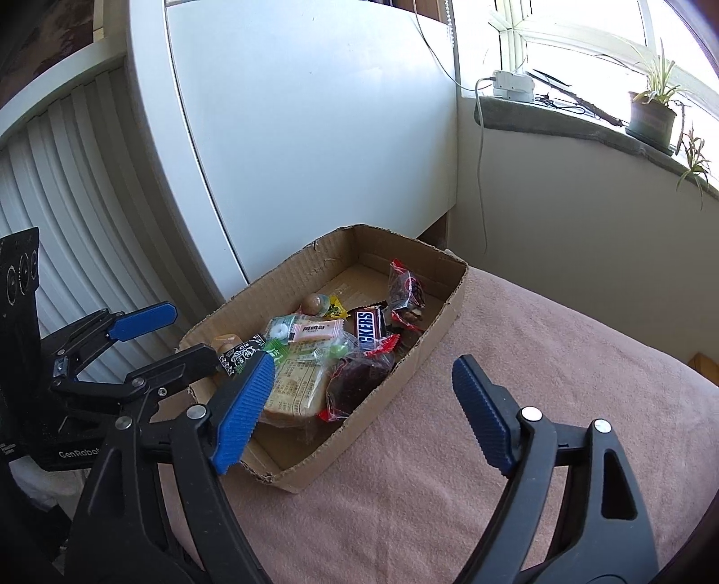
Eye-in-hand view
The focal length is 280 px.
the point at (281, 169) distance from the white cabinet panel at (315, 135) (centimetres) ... 6.9
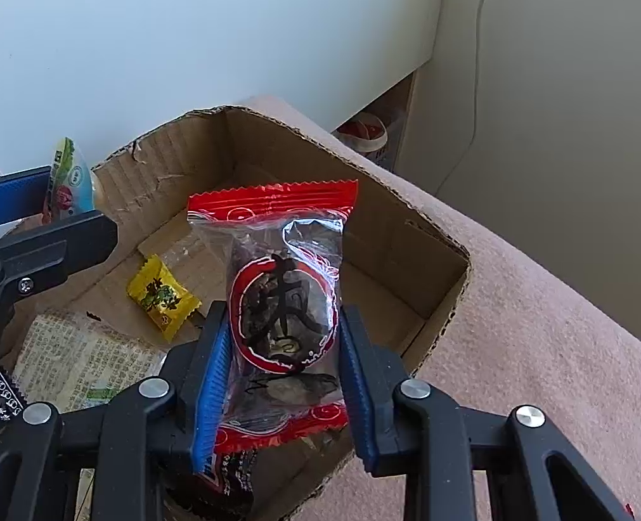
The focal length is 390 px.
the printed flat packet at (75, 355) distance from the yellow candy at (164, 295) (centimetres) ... 5.9
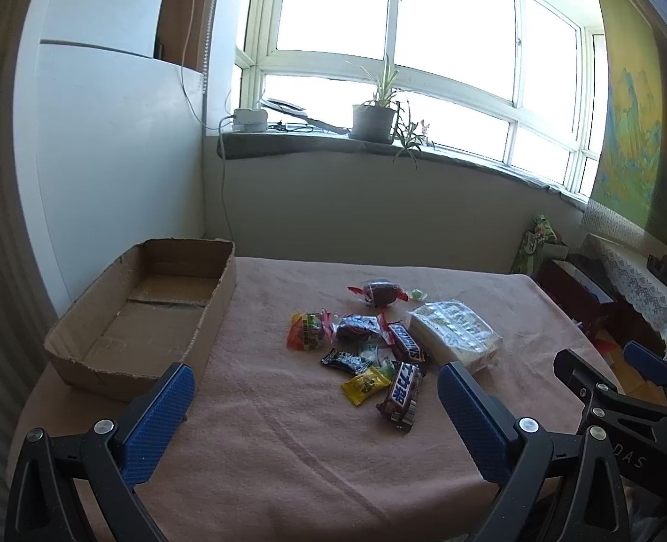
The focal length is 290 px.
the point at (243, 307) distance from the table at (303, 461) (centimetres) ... 22.4
